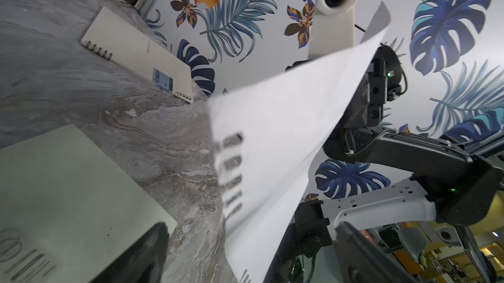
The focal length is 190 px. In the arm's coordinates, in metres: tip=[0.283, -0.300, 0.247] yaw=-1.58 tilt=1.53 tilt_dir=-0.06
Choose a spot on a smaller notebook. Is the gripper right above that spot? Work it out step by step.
Smaller notebook: at (60, 200)
Where the gripper would land: below the image
Error right in the image ≈ -0.094 m
Error up in the image ≈ 0.098 m
Image right, in the arm's axes = (cos(yaw), sin(yaw)) = (cos(-1.58), sin(-1.58)) = (-0.009, -1.000)
Image up, in the arm's axes = (-sin(yaw), cos(yaw)) = (1.000, -0.009)
Move = error right × image right + error up × image up = -0.094 × (-0.009, -1.000) + 0.098 × (1.000, -0.009) = (0.099, 0.093) m
Goal = tip + move = (0.283, -0.300) + (0.099, 0.093) = (0.382, -0.207) m
Distance to move = √(0.099² + 0.093²) = 0.136 m
Lined up (within 0.02 m)? 0.136 ≥ 0.02, so no
